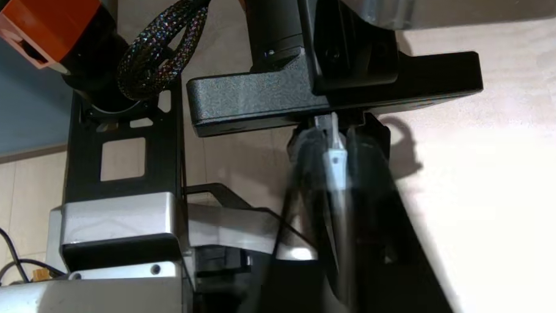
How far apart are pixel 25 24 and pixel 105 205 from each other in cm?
23.1

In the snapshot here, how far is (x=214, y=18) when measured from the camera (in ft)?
4.58

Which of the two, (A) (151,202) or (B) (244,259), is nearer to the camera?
(A) (151,202)

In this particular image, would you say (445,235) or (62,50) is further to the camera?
(62,50)

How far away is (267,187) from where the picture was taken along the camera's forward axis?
1.13 m

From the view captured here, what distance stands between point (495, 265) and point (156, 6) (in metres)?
1.50

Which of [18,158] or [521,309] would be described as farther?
[18,158]

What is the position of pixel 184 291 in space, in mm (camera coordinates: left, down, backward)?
(114, 166, -494)

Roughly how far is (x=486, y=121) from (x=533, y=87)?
0.148ft

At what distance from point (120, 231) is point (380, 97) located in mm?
429

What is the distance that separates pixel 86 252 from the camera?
19.57 inches

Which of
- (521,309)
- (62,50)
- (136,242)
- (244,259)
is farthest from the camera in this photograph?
(244,259)

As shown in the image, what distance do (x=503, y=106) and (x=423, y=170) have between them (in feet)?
0.26

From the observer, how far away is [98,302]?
30.6cm

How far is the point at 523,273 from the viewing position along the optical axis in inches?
9.42

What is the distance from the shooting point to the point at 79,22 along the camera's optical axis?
1.328 feet

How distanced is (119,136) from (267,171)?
62.6 centimetres

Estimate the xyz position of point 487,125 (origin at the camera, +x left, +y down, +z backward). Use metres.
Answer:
(-0.152, -0.023, -0.275)

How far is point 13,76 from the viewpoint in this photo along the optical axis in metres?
0.94

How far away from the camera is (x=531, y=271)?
0.24 metres

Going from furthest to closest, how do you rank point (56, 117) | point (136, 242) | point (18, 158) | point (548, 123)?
point (18, 158), point (56, 117), point (136, 242), point (548, 123)

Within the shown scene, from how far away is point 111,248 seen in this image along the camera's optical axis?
49.2cm

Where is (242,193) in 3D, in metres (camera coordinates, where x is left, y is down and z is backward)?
(0.098, 0.104, -1.134)
